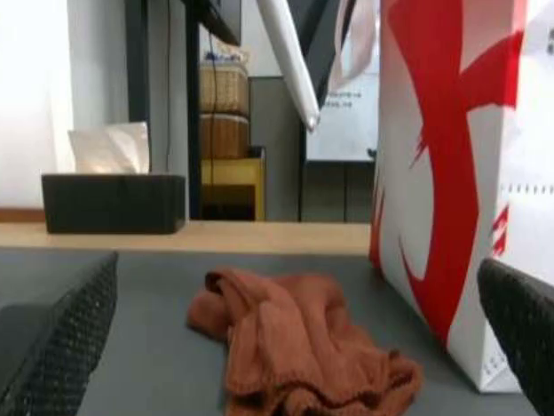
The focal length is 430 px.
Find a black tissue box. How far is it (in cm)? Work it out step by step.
Position in the image: (85, 204)
Opposite edges: (44, 203), (184, 204)
Apparent span = √((184 - 44)² + (204 - 203)²) = 140 px
Actual span ≈ 24.9 cm
Depth = focal length × actual span / apparent span = 430 × 24.9 / 140 = 76.5 cm
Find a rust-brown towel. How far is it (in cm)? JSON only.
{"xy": [301, 361], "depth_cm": 25.5}
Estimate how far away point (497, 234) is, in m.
0.266
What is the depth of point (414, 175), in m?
0.366
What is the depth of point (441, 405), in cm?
27.5
